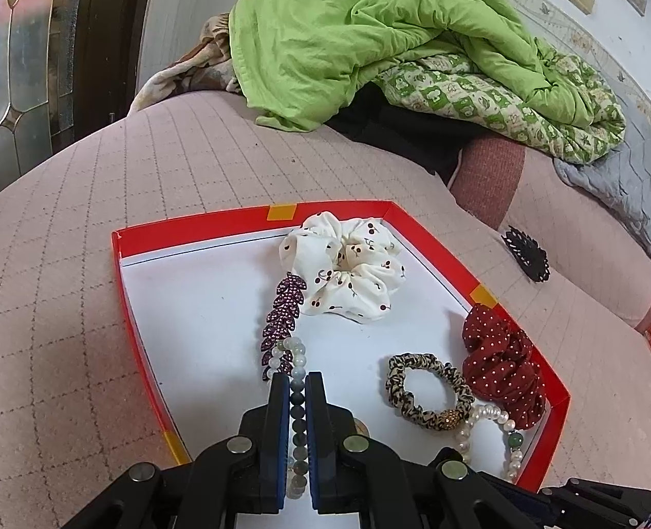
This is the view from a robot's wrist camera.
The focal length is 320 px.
From this vantage point, how far off is the spot at pixel (189, 89), in centimeters?
About 50.6 cm.
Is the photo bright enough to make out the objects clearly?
Yes, the scene is evenly lit and the objects are easy to make out.
the depth at the purple leaf-shaped clip @ (282, 317), in centimeters?
It's 16.7 cm away.
The green quilt @ (377, 34) is how far from the camera, in centimeters?
About 40.2 cm from the camera.
How far apart are the purple leaf-shaped clip @ (282, 317) and the green quilt @ (377, 34) in real space, point to point, in centimeters?
Straight line: 47.6 cm.
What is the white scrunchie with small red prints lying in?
The red-edged white tray
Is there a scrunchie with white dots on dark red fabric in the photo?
Yes, there is a dark red scrunchie with white dots.
